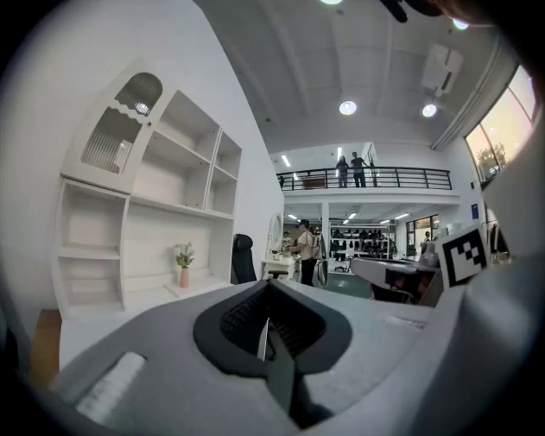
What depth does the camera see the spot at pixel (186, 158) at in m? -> From the look of it, the spot at pixel (186, 158) is 0.651 meters from the camera.
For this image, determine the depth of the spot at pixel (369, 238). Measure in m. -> Along the camera's viewing axis, the spot at pixel (369, 238) is 3.757 meters out.
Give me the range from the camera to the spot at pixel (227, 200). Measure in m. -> The spot at pixel (227, 200) is at a depth of 0.991 meters.
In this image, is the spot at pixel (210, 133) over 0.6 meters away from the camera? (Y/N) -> Y
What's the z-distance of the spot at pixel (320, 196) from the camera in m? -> Seen from the camera, the spot at pixel (320, 196) lies at a depth of 4.354 meters.
